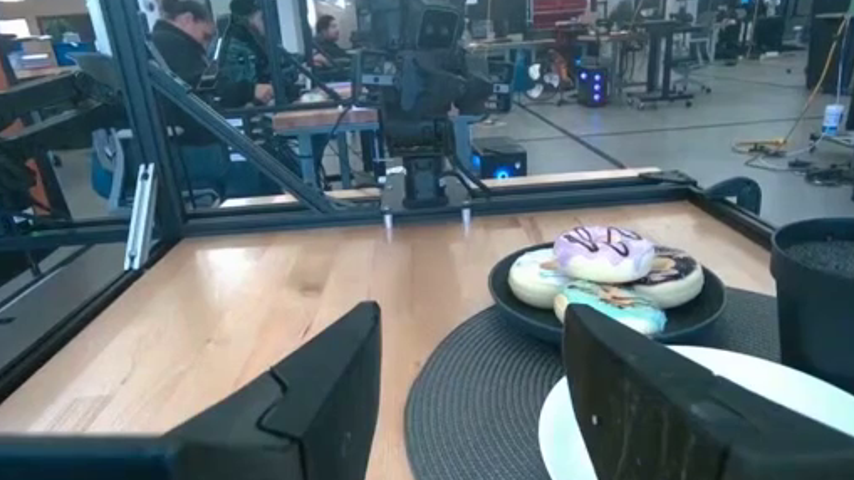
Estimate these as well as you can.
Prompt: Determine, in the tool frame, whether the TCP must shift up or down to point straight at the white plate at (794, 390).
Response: down

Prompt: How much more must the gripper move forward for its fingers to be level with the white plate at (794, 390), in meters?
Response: 0.193

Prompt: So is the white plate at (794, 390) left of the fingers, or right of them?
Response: right

